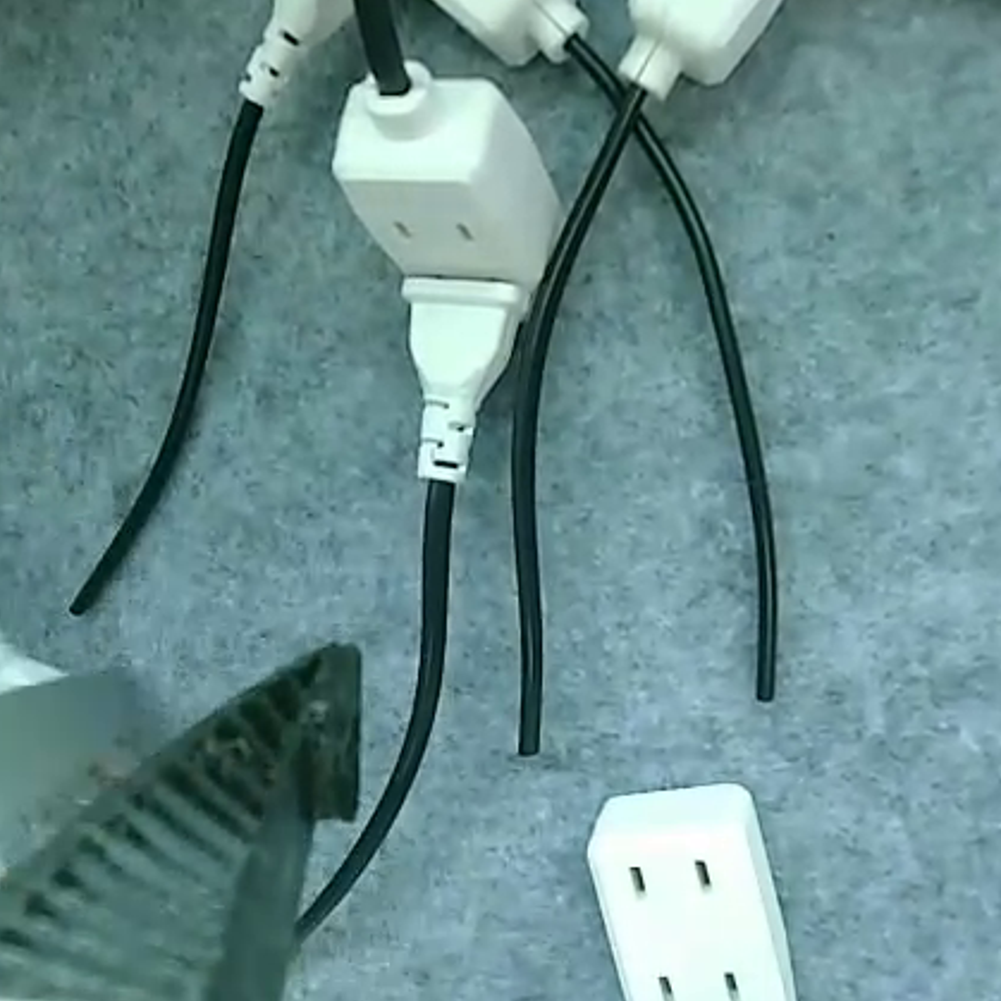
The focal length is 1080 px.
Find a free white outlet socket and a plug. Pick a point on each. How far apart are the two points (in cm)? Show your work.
Free white outlet socket: pixel (686, 916), depth ~ 19.7 cm
Plug: pixel (459, 342), depth ~ 20.0 cm
Gap across the image ~ 11.3 cm
Depth gap = 20.0 - 19.7 = 0.3 cm
Total distance = sqrt(gap across the image**2 + depth gap**2) = sqrt(11.3**2 + 0.3**2) = 11.3 cm
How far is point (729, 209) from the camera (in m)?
0.20
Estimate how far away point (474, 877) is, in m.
0.23
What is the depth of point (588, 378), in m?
0.21
